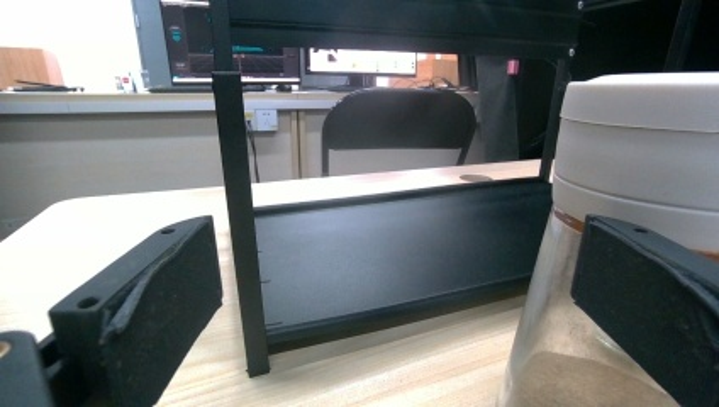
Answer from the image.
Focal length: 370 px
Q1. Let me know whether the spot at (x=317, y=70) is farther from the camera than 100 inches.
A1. no

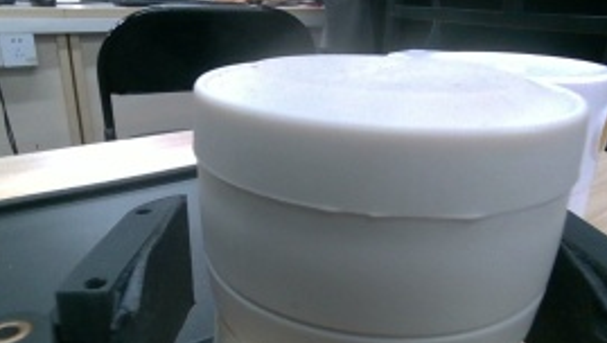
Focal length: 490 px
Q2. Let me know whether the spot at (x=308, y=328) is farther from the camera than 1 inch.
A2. yes

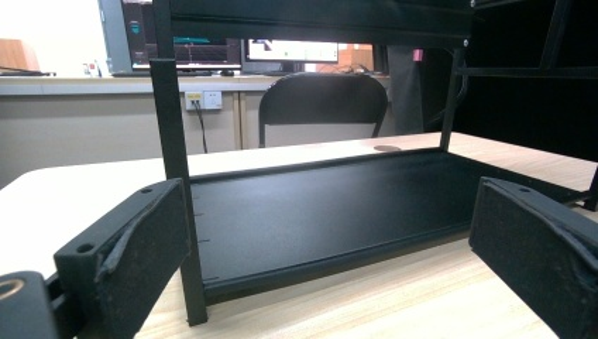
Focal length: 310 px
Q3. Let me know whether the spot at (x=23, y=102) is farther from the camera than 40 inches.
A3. yes

